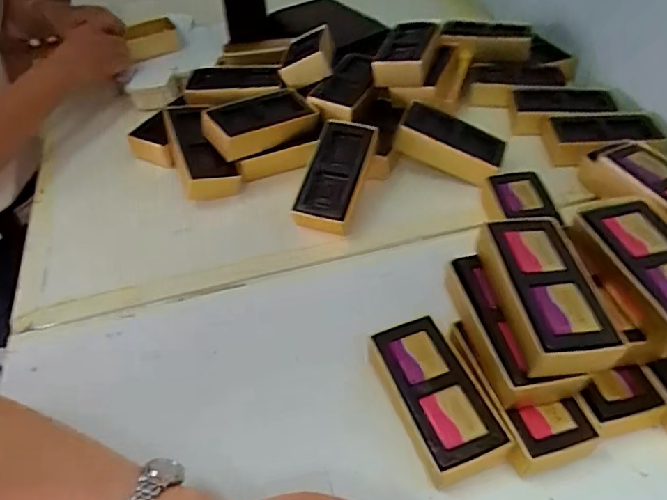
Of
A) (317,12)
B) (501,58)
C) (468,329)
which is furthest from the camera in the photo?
(317,12)

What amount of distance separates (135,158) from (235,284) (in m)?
0.26

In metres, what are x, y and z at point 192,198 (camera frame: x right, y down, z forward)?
(-0.153, -0.056, 0.568)

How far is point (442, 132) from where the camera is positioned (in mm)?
574

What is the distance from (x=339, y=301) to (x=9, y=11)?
0.88 meters

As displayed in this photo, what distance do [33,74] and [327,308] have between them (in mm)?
796

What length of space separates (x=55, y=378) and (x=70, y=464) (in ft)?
0.48

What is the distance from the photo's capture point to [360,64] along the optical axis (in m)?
0.66

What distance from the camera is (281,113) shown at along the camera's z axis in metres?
0.58

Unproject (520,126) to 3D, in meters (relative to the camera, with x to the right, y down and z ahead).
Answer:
(0.225, -0.149, 0.630)

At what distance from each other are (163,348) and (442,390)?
9.28 inches

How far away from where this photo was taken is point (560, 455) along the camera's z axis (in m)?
0.36

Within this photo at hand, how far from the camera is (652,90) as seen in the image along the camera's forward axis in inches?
35.97

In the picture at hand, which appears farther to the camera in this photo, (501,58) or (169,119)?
(501,58)

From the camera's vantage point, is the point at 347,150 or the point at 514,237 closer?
the point at 514,237

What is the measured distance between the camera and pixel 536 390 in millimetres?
338

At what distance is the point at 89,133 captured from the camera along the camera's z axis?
26.52 inches

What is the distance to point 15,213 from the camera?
2.592 feet

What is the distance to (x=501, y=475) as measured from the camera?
13.89 inches

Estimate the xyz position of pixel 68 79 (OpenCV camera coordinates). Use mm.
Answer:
(-459, -296, 906)

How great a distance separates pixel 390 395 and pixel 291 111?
0.34 meters

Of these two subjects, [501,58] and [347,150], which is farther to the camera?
[501,58]

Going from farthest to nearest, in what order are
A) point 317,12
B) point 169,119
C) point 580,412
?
1. point 317,12
2. point 169,119
3. point 580,412
